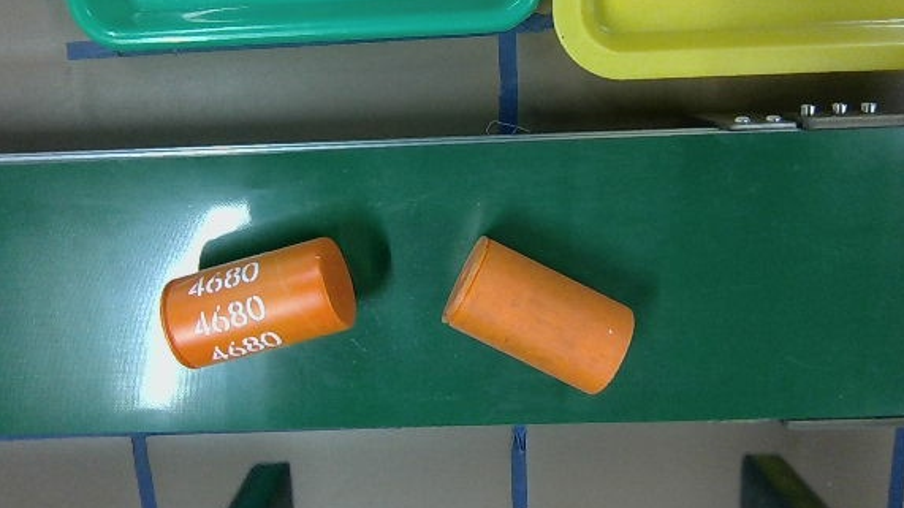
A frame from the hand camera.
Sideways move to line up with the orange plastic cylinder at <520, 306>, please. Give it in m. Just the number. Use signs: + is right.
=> 0.016
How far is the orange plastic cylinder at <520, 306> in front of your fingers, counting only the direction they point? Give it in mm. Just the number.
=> 178
